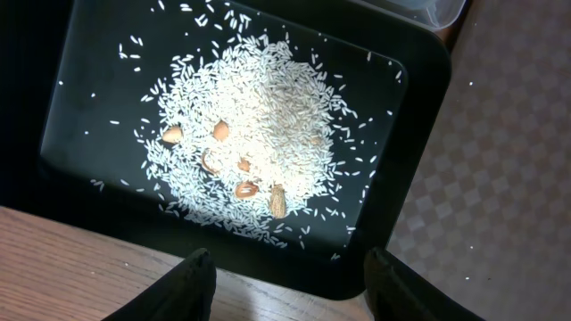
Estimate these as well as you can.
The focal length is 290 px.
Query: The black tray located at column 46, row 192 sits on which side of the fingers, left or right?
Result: left
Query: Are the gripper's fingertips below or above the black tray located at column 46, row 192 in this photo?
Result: below
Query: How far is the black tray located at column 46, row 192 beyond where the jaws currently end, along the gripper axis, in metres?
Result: 0.107
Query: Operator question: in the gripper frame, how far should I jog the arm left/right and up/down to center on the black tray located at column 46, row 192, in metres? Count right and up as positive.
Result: (-0.175, -0.040)
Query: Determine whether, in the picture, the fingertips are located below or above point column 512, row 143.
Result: below
